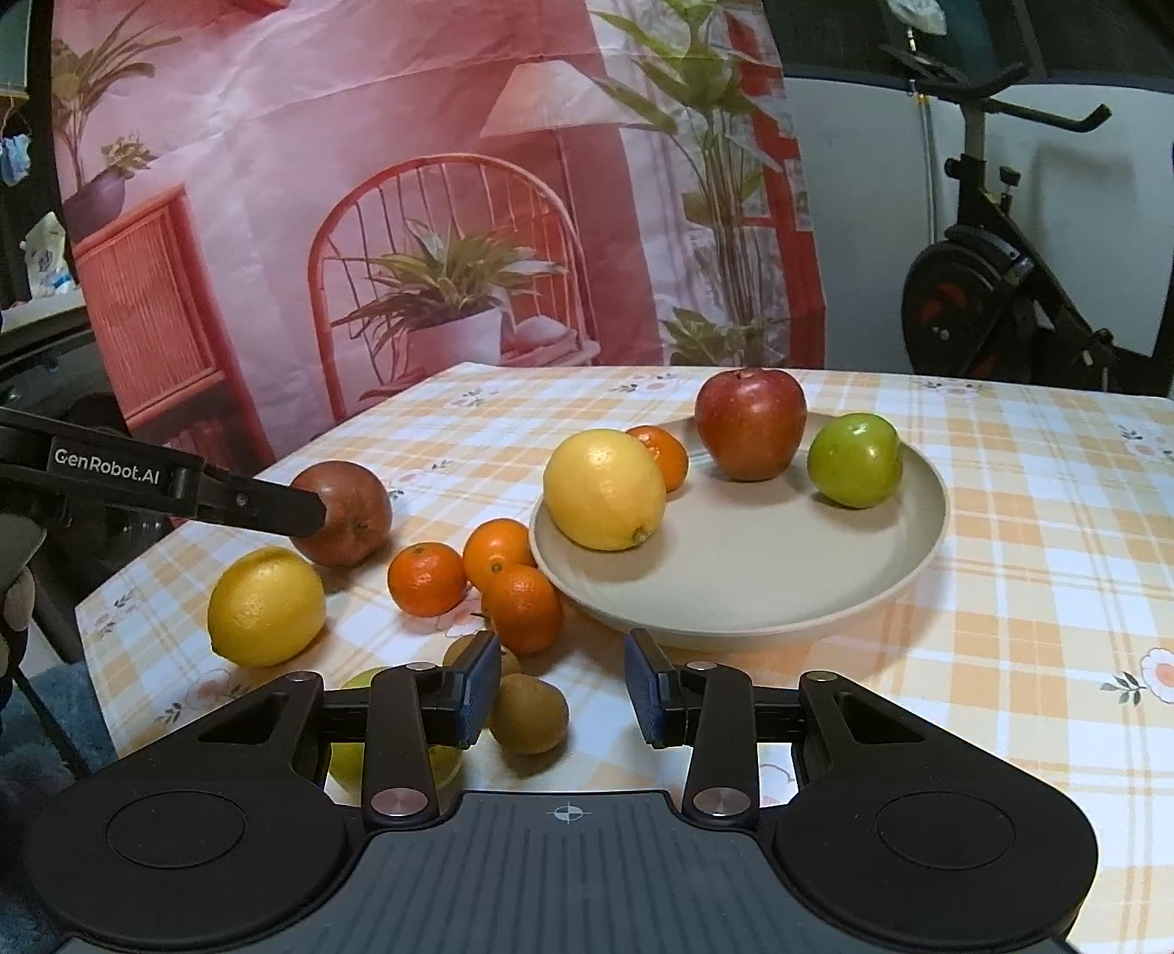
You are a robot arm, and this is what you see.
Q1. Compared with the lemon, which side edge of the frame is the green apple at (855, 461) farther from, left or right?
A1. Left

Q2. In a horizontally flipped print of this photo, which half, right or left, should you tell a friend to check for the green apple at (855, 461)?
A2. Left

